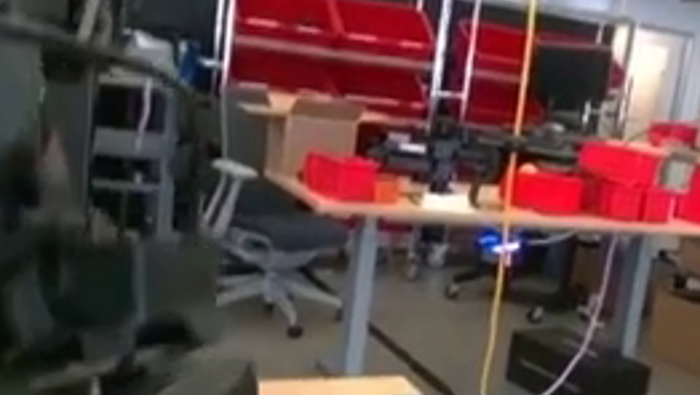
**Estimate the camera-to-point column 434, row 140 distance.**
3.02 metres

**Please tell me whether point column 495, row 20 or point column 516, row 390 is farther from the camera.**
Point column 495, row 20

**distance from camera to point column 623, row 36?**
5.05 metres

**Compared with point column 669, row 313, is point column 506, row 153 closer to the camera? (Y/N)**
Y

